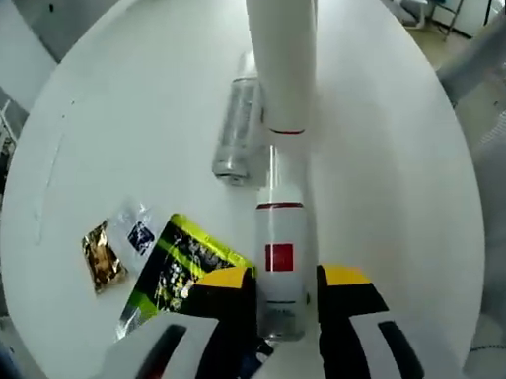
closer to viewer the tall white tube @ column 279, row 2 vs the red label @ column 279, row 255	tall white tube
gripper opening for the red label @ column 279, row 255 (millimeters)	14
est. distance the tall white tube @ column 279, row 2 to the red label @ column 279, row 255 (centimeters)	11.1
